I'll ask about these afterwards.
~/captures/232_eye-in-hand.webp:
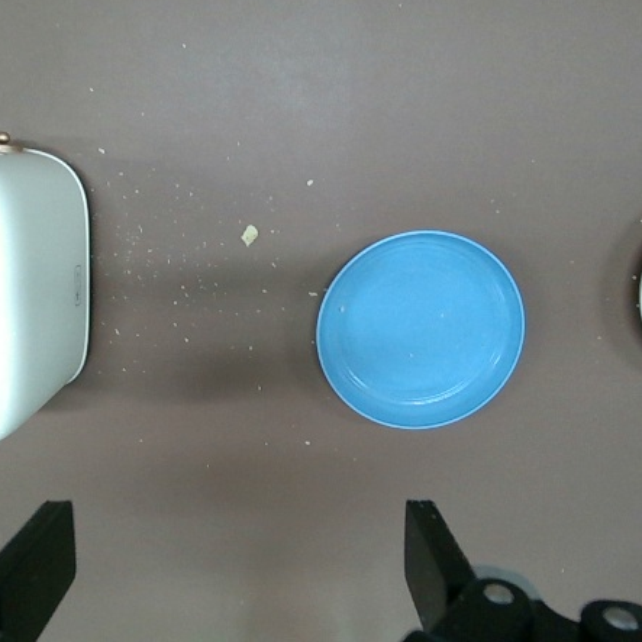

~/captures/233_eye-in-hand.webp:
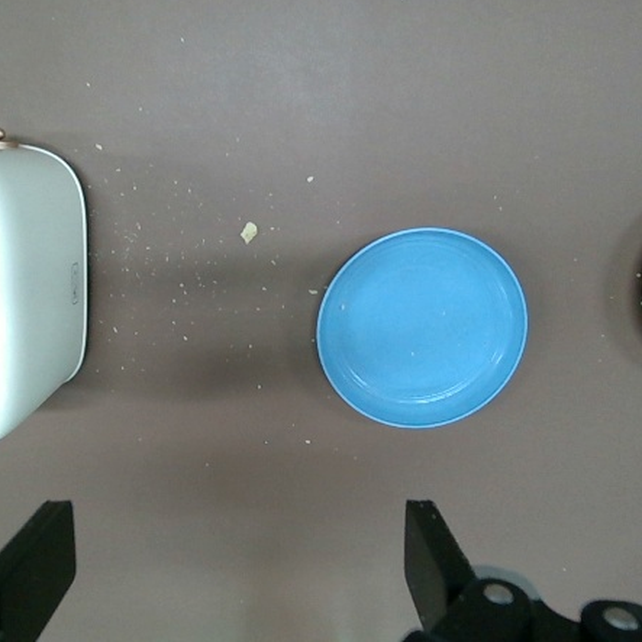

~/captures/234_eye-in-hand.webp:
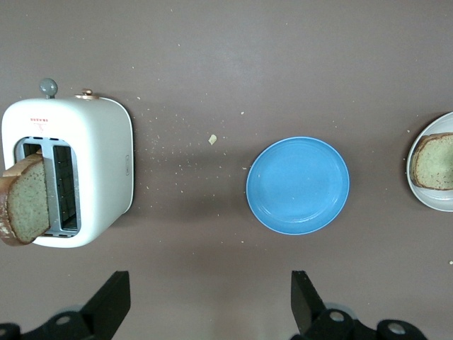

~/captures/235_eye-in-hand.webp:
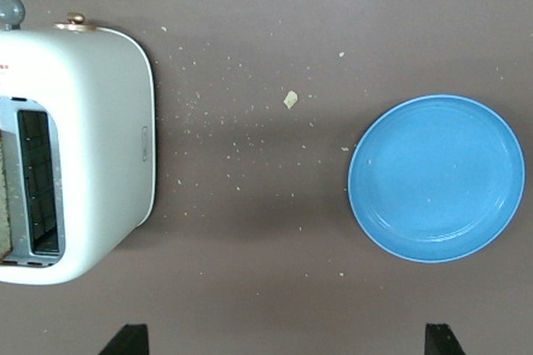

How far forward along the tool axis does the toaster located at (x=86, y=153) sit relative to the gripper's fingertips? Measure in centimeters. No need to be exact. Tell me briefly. Close to 23 cm.
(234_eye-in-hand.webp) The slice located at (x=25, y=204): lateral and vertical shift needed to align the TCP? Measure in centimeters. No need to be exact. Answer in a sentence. You'd go 25 cm left and 0 cm up.
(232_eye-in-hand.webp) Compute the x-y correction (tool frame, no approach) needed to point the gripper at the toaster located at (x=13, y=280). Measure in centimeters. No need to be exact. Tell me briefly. 18 cm left and 6 cm up, then it's aligned.
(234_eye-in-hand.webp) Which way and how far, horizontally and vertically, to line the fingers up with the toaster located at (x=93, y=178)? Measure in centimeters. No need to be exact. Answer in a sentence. It needs 19 cm left and 3 cm up.
